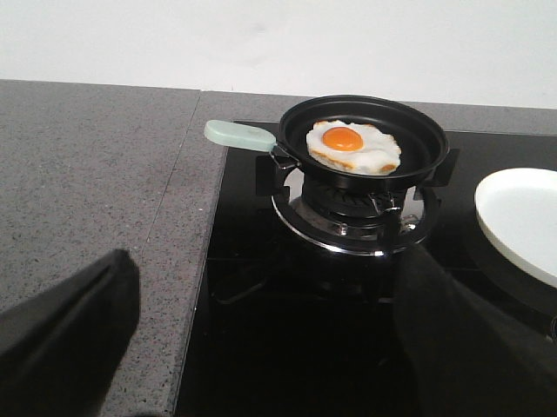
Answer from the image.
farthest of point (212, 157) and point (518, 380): point (212, 157)
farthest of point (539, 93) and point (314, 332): point (539, 93)
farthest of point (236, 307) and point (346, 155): point (346, 155)
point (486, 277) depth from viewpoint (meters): 0.391
